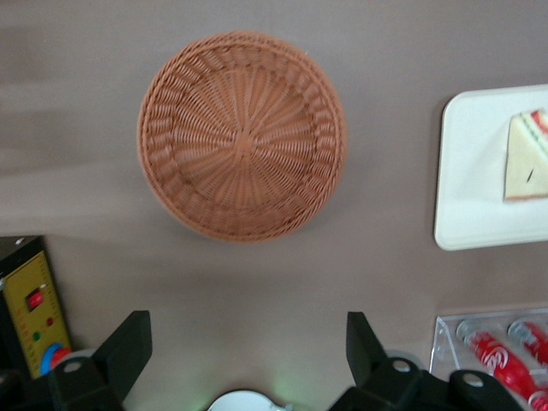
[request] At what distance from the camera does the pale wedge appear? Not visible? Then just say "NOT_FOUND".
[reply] approximately 51.7 cm
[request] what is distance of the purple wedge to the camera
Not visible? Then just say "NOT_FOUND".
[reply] NOT_FOUND
